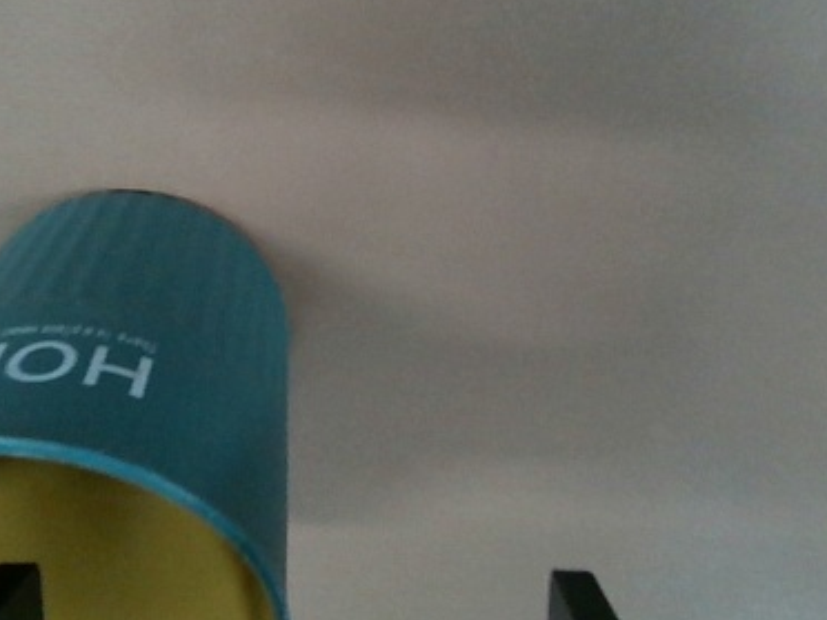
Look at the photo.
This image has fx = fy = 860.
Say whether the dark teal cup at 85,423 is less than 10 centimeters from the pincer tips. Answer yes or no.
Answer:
Yes.
